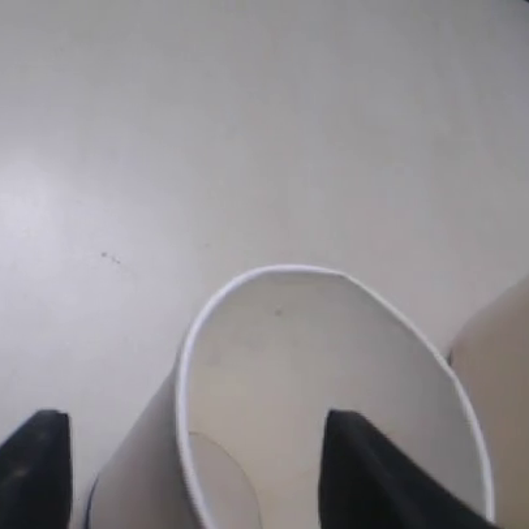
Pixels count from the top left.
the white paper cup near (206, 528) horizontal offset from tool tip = 0.1 centimetres right
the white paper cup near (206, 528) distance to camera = 10.1 centimetres
